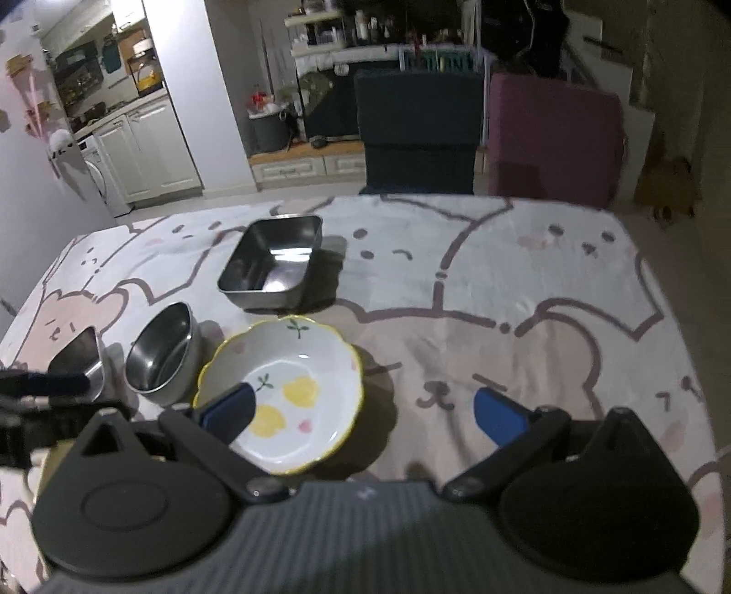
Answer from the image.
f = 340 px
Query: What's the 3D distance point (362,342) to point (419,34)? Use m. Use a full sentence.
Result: From point (362,342) to point (419,34) it is 1.936 m.
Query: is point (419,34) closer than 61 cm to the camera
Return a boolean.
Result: false
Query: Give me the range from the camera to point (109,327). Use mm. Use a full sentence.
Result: Point (109,327) sits 404 mm from the camera.
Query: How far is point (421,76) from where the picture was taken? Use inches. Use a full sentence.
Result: The range from the camera to point (421,76) is 31.5 in.
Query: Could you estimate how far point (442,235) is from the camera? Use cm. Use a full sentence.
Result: The z-distance from the camera to point (442,235) is 43.5 cm.
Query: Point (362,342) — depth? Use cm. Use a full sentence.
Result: Point (362,342) lies at roughly 34.1 cm from the camera.
